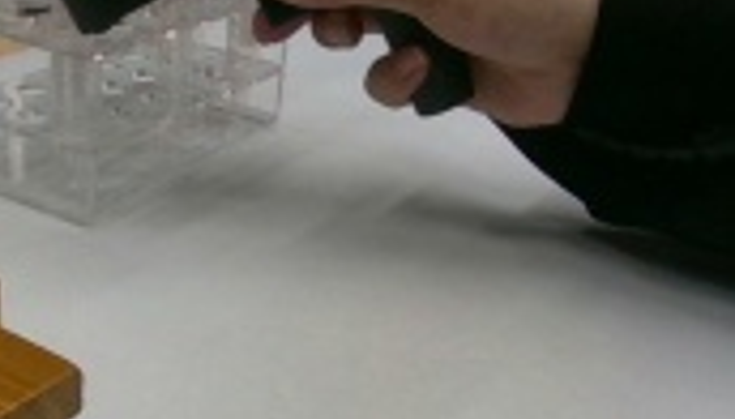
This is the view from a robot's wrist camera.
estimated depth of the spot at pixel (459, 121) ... 53.3 centimetres
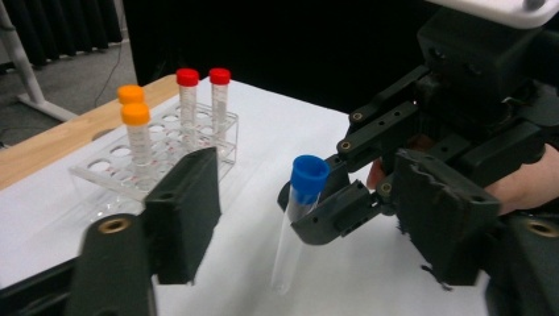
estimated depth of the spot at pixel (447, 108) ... 14.5 centimetres
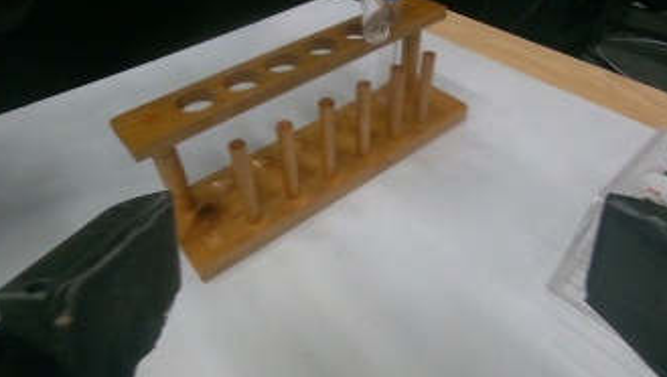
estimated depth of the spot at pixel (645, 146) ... 22.1 centimetres
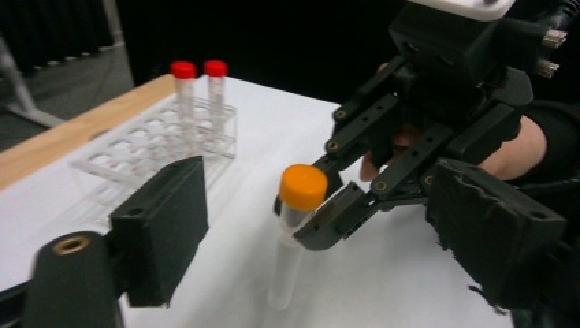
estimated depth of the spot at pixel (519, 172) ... 21.0 centimetres
